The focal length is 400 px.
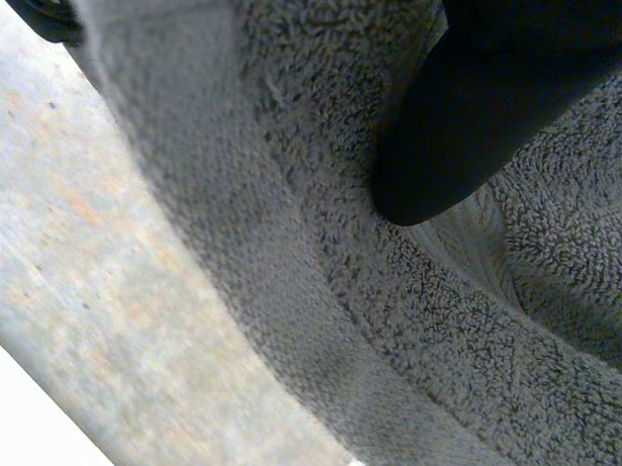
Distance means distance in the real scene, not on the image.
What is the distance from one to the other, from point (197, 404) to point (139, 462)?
120 millimetres

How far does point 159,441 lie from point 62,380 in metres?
0.17

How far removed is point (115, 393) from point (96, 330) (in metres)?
0.10

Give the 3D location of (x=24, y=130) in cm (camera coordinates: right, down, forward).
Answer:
(-45.3, -16.2, 62.5)

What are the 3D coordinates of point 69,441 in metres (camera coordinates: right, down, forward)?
(-0.353, 0.305, 0.569)

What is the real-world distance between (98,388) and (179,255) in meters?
0.23

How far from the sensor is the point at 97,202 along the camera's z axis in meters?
0.62

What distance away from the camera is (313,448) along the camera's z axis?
0.62m

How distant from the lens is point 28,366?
58.8 centimetres

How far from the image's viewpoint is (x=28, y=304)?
0.60 metres

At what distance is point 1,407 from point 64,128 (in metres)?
0.43

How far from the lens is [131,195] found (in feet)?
2.07

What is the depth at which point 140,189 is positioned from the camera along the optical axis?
632 mm

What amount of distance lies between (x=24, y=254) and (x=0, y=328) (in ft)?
0.38

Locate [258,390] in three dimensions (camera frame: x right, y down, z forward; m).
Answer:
(-0.083, 0.248, 0.618)

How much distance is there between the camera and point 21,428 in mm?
562

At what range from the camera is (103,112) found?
63.9 centimetres

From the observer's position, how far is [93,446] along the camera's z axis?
1.903 ft
